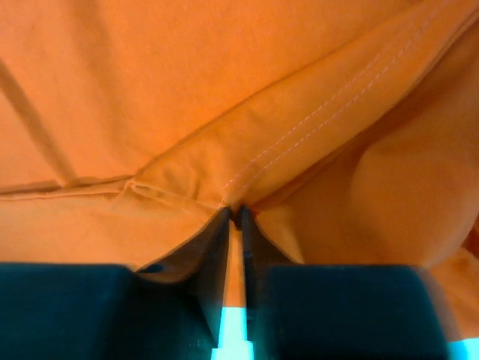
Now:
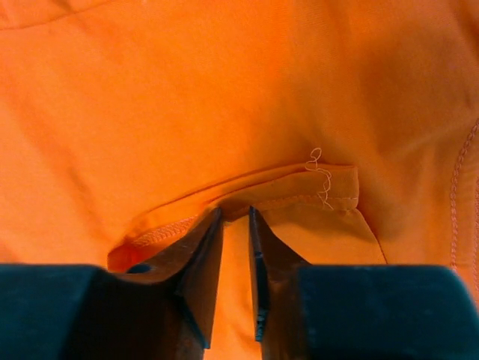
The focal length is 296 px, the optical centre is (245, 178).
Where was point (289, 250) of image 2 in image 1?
on the gripper
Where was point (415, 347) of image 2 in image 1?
on the gripper
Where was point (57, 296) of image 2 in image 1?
on the gripper
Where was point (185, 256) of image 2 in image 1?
on the gripper
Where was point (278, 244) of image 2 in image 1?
on the gripper
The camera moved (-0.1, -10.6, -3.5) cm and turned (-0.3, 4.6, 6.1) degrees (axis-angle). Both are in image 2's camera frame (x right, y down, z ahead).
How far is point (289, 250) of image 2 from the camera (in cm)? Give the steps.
Match in image 1: it moves with the camera, so can't triangulate
Estimated depth: about 9.2 cm
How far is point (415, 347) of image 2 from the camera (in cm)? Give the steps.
Match in image 1: it moves with the camera, so can't triangulate
Estimated depth: about 2.9 cm
